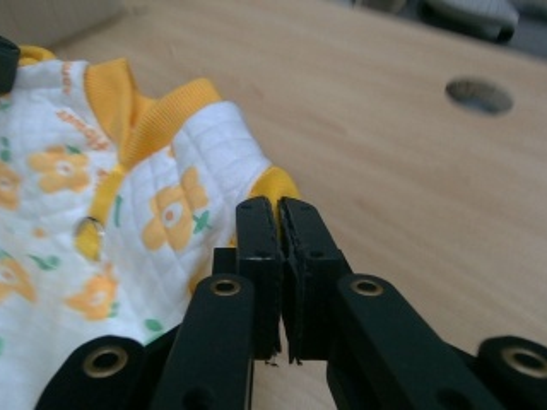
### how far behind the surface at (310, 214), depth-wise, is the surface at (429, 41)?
In this image, the surface at (429, 41) is behind the surface at (310, 214) by roughly 25.5 centimeters.

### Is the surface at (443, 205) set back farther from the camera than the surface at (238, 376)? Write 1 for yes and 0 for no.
1

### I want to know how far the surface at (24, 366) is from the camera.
The surface at (24, 366) lies at roughly 11.4 centimeters from the camera.

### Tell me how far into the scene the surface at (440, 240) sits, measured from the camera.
The z-distance from the camera to the surface at (440, 240) is 21.0 centimeters.

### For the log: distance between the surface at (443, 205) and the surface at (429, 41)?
distance from the surface at (443, 205) to the surface at (429, 41) is roughly 20.0 centimeters

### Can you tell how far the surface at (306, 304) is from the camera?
Along the camera's viewing axis, the surface at (306, 304) is 7.7 centimeters out.

